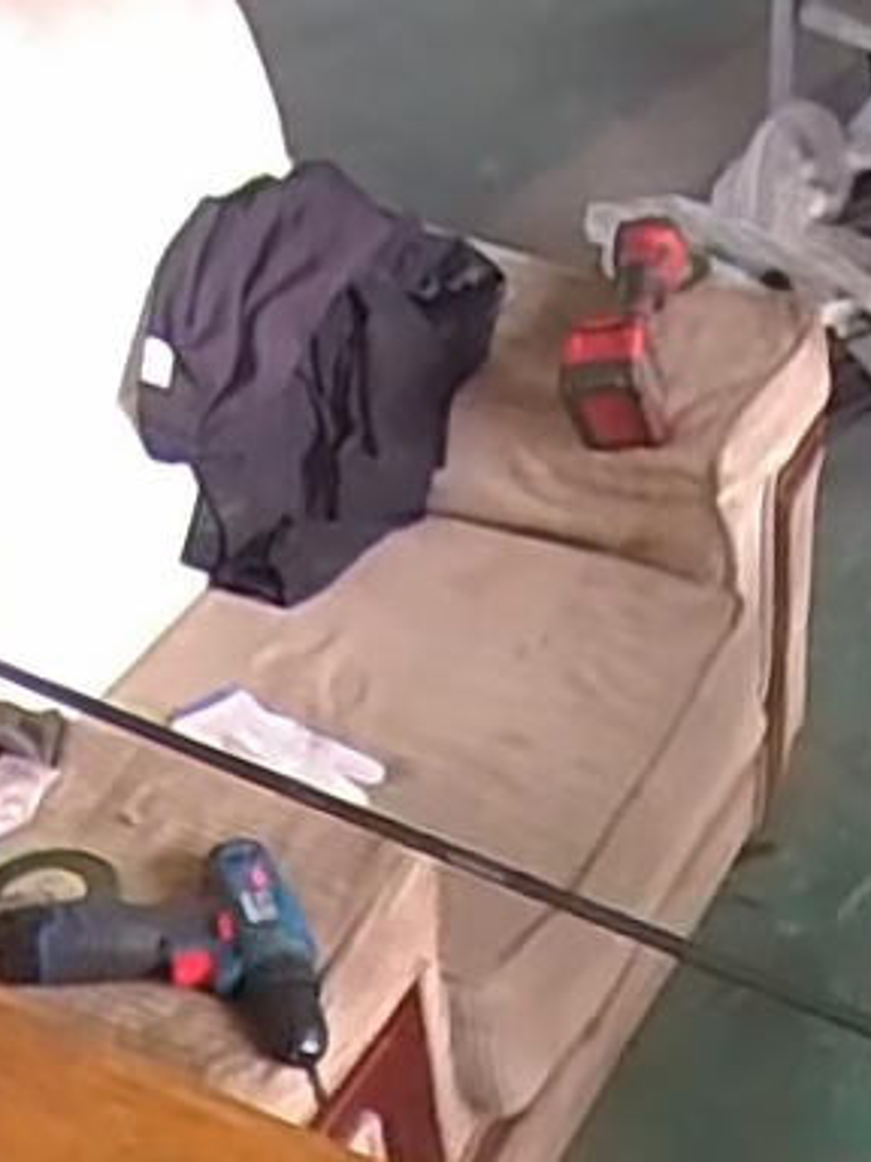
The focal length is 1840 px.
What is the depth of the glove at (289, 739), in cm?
160.1
